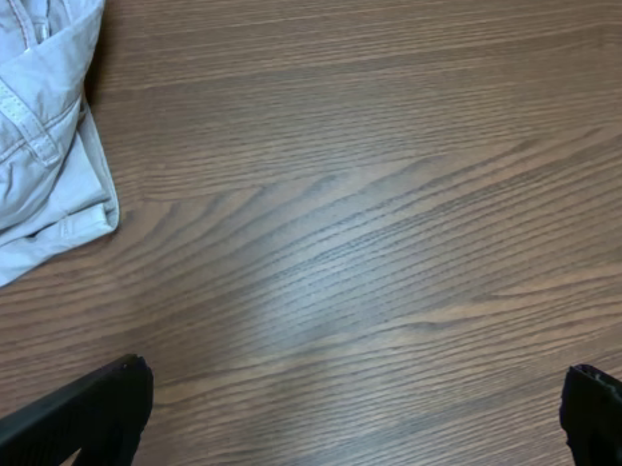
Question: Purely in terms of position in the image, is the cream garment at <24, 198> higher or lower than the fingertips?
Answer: Higher.

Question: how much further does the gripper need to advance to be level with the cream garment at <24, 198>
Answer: 0.155 meters.

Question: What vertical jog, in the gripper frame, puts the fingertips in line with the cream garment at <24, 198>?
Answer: 0.020 meters down.

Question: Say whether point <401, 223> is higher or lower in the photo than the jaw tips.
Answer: Higher.

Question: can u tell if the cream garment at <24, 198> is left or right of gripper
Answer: Left.

